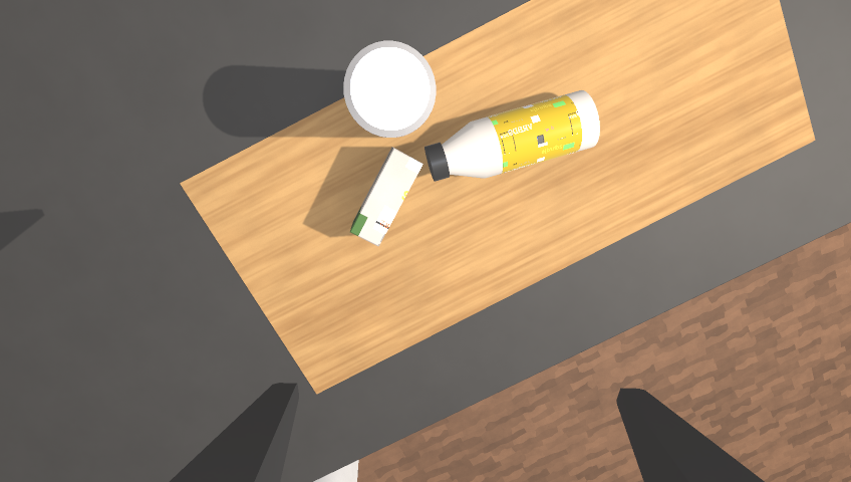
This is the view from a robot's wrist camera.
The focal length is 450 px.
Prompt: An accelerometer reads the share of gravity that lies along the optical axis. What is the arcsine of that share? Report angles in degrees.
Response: 76

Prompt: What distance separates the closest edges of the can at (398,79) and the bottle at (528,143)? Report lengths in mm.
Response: 19

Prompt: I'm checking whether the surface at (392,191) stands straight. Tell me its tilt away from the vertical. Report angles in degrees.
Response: 90

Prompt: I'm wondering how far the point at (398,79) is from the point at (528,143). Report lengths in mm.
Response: 140

